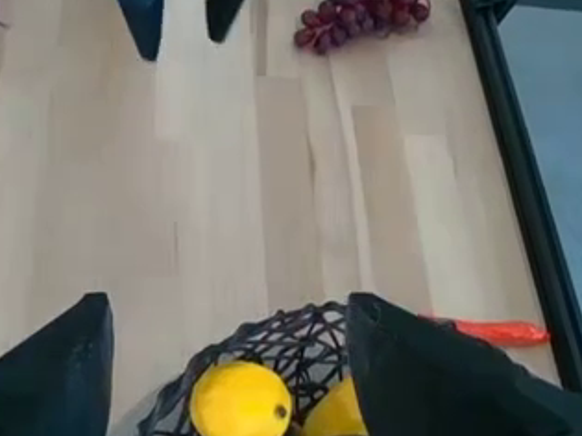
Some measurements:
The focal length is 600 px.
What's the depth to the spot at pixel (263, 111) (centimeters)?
Approximately 56.6 centimeters
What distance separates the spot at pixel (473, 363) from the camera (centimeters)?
Approximately 8.2 centimeters
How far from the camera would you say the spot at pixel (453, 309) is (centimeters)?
Approximately 53.5 centimeters
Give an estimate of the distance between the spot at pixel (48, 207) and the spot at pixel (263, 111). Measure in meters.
Approximately 0.218 meters
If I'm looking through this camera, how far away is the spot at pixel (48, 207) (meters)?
Approximately 0.461 meters
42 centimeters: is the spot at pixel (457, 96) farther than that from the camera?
Yes
